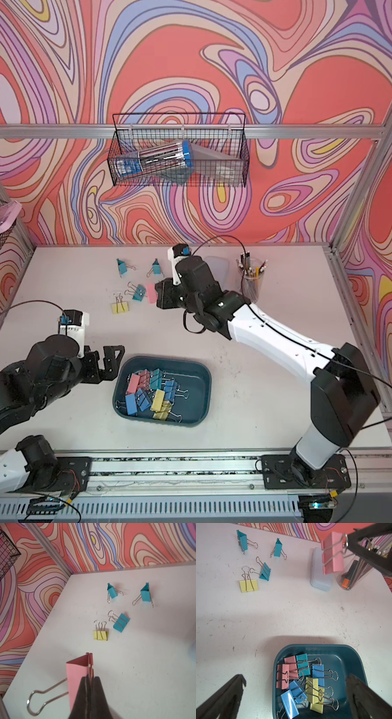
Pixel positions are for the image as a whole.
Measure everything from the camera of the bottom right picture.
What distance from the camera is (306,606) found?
39.5 cm

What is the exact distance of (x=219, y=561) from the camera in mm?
355

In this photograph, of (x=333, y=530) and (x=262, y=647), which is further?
(x=333, y=530)

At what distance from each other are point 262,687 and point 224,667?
0.331 feet

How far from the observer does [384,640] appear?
450mm

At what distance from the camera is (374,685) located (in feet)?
1.19

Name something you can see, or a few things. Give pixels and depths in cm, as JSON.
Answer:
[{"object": "pale closed case", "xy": [320, 577], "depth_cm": 43.0}]

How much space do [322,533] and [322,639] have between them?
527 millimetres

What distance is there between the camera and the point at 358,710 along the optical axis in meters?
0.08

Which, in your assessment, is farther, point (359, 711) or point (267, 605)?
point (267, 605)

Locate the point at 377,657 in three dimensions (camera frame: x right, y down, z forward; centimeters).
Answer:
(30.9, 12.5, 40.9)

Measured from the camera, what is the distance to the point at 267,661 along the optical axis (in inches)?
11.51

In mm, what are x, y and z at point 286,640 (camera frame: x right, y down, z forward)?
(-23, 54, 329)

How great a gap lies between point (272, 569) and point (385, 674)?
545mm

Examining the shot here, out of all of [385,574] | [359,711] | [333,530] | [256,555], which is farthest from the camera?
[333,530]

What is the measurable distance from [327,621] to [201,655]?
377 millimetres

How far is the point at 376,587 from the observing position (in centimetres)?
57.3

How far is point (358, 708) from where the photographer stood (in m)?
0.08
